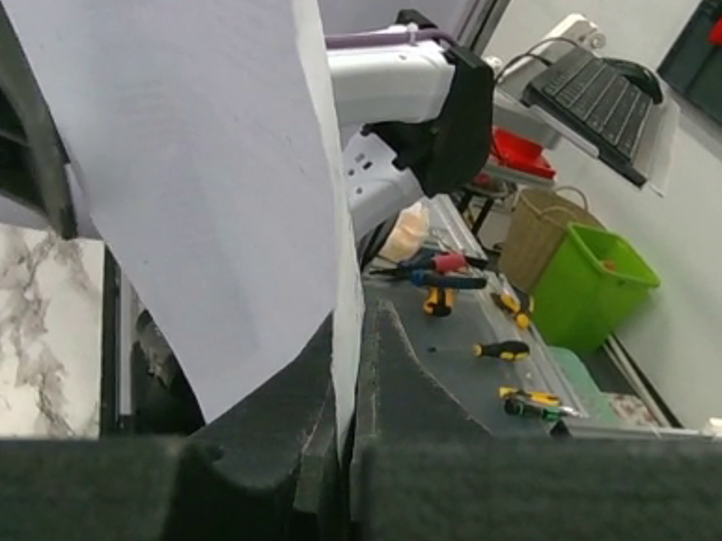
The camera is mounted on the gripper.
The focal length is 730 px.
How far is the spot at pixel <407, 329> from where the picture was taken? A rough figure will do.
The camera sees the spot at pixel <407, 329> at a depth of 37 inches.
Let me know the depth of the spot at pixel <333, 68>. A rough figure will do.
Relative to the camera, the spot at pixel <333, 68> sits at a depth of 18 inches.
I'd like the distance from the camera to the spot at pixel <640, 388>. A rough figure will do.
The camera is separated from the spot at pixel <640, 388> by 105 inches.
Figure out whether the spot at pixel <458, 21> or the spot at pixel <513, 222> is nearer the camera.
Of the spot at pixel <513, 222> and the spot at pixel <458, 21>, the camera is closer to the spot at pixel <458, 21>.
Estimate the camera's range to the spot at pixel <556, 413>. A rough figure will do.
The depth of the spot at pixel <556, 413> is 37 inches.
Tell me how far it is between the spot at pixel <640, 388> and the spot at pixel <513, 222>. A rough figure will do.
The vector from the spot at pixel <640, 388> to the spot at pixel <513, 222> has a length of 30 inches.
Guess how far the spot at pixel <556, 241> is from the lens. A rough figure will do.
The camera sees the spot at pixel <556, 241> at a depth of 107 inches.
Distance between the spot at pixel <458, 21> and the spot at pixel <407, 329> please
A rough figure will do.
Straight-line distance, the spot at pixel <458, 21> to the spot at pixel <407, 329>: 15 inches.
